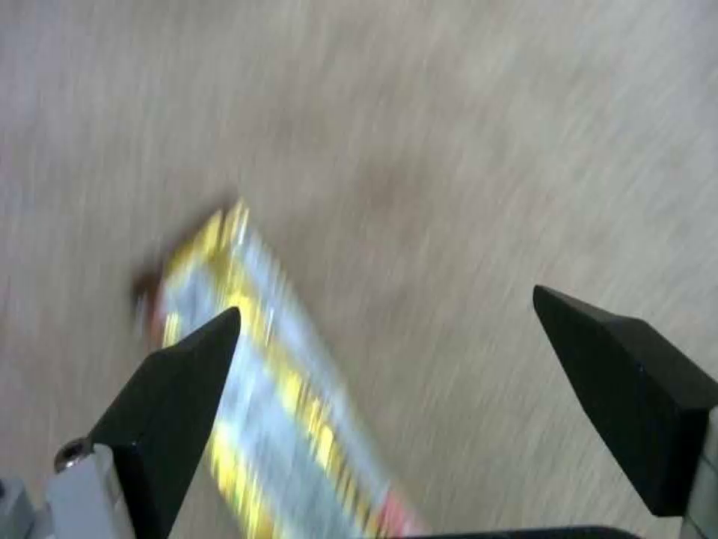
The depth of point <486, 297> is 0.225 m.
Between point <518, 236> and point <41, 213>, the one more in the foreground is point <41, 213>.
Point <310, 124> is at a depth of 0.237 m.
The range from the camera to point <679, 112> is 0.297 m.
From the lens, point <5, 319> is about 0.179 m away.
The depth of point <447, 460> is 0.195 m.
